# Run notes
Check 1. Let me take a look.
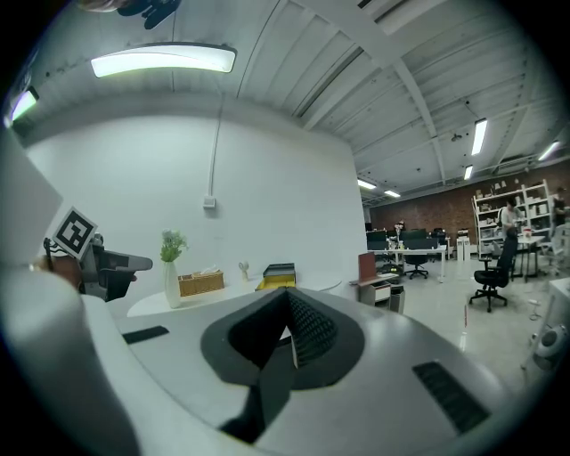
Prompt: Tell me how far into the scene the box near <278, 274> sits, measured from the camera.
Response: approximately 0.84 metres

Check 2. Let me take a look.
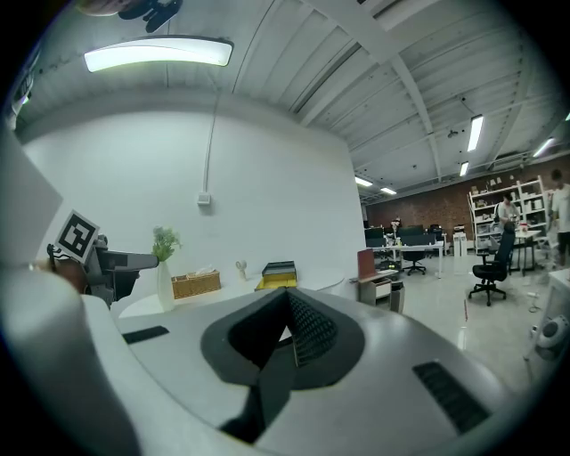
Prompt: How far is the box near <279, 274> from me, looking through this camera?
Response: approximately 0.79 metres

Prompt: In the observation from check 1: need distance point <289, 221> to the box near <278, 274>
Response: approximately 0.57 metres

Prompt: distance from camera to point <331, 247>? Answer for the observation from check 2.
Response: approximately 1.47 metres

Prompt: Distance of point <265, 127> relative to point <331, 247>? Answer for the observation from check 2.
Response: approximately 1.53 metres

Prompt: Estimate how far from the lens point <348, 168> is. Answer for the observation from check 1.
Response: approximately 1.91 metres

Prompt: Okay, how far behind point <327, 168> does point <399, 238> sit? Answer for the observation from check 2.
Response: approximately 1.32 metres

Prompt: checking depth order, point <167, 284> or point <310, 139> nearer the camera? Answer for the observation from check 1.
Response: point <167, 284>

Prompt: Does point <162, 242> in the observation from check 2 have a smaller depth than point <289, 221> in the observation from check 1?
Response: yes

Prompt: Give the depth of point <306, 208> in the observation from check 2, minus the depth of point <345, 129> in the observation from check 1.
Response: -0.45 metres

